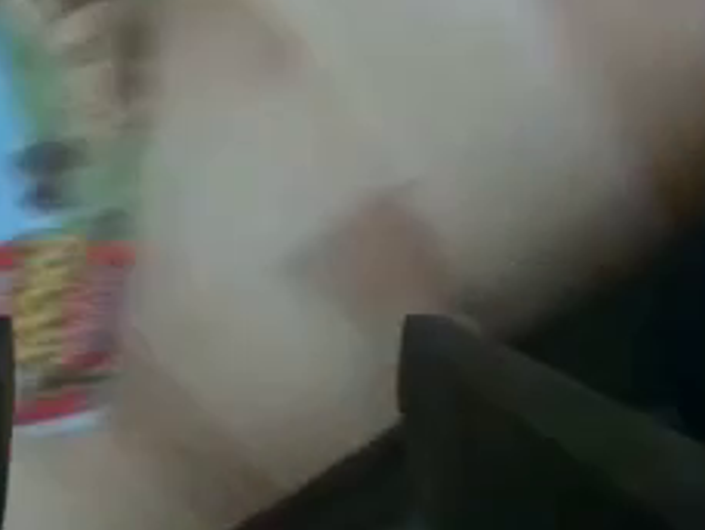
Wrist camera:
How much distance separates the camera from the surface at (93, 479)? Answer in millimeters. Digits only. 234
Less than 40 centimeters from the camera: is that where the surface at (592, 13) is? Yes
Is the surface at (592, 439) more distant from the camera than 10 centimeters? No
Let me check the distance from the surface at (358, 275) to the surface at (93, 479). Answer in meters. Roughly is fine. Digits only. 0.08
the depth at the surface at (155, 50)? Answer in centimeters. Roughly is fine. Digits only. 17
